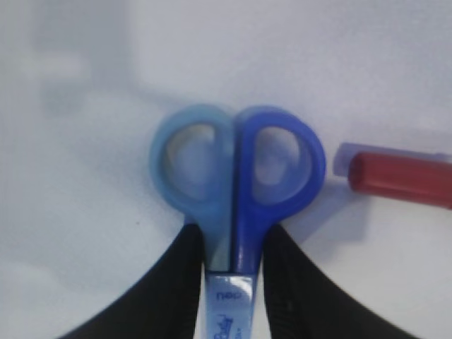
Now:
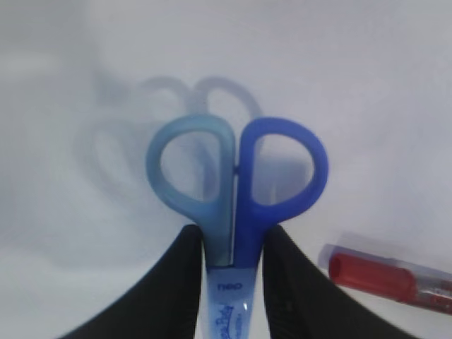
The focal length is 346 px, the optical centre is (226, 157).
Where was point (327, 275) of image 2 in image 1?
[347, 185]
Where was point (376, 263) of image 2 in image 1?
[416, 160]
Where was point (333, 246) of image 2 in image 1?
[353, 145]
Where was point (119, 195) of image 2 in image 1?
[58, 105]
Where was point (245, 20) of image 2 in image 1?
out of view
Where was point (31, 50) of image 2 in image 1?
out of view
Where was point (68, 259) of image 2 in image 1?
[19, 192]
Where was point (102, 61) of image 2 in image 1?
out of view
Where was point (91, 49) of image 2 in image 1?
out of view
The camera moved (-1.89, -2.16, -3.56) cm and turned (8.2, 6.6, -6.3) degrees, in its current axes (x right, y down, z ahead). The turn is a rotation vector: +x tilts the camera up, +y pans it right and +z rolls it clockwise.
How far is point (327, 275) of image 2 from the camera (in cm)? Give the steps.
Match in image 1: (347, 185)
Lens distortion: small
Without the rotation = (347, 185) rotated by (-8.2, -6.6, 6.3) degrees = (300, 245)
Disparity in y = 245 - 275 = -30 px
Pixels from centre = 245 - 157 = 88 px
Depth = (focal length * move down - pixels from centre * move ahead) / disparity = (346 * (-2.16) - 88 * (-3.56)) / (-30) = (-747.36 - (-313.28)) / (-30) = -434.08 / (-30) = 14.5 cm
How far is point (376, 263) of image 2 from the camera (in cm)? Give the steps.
Match in image 1: (416, 160)
Lens distortion: small
Without the rotation = (416, 160) rotated by (-8.2, -6.6, 6.3) degrees = (365, 226)
Disparity in y = 226 - 263 = -37 px
Pixels from centre = 226 - 157 = 69 px
Depth = (focal length * move down - pixels from centre * move ahead) / disparity = (346 * (-2.16) - 69 * (-3.56)) / (-37) = (-747.36 - (-245.64)) / (-37) = -501.72 / (-37) = 13.6 cm
